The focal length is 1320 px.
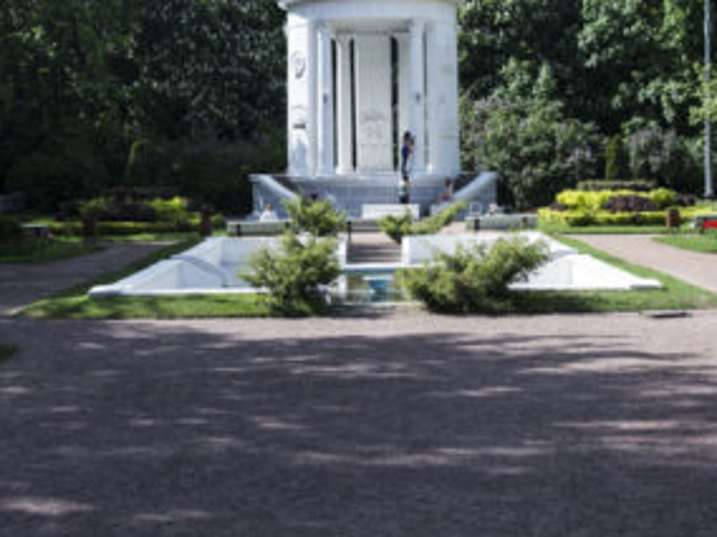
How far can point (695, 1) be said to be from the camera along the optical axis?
4653 cm

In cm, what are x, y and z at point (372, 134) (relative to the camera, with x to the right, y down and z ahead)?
(48, -456, 4452)

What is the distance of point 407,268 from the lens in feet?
58.3

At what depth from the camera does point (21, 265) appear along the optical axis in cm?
2562

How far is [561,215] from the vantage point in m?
36.4

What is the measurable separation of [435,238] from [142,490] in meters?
19.4

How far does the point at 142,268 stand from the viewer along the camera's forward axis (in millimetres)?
23016

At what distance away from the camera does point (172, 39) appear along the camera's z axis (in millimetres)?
49494

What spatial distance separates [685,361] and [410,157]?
28.4 metres

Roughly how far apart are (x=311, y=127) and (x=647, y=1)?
15332 millimetres

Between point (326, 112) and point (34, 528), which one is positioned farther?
point (326, 112)

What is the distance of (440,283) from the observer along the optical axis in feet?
55.3

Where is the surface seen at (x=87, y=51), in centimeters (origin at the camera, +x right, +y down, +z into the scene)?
(-881, -707, 4267)

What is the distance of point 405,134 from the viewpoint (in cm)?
3980

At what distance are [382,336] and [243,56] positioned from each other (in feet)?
118

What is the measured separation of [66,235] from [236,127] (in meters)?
16.0

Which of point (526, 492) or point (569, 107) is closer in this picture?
point (526, 492)

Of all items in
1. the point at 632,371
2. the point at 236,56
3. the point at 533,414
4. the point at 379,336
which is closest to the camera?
the point at 533,414

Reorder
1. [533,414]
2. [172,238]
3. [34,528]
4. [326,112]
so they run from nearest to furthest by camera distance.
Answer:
[34,528]
[533,414]
[172,238]
[326,112]

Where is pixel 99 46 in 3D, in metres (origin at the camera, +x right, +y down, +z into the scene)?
(-8.36, -7.20, 42.42)

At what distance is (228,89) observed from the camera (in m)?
49.6

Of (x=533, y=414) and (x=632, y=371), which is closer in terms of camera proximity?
(x=533, y=414)

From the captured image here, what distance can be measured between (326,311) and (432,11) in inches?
1006
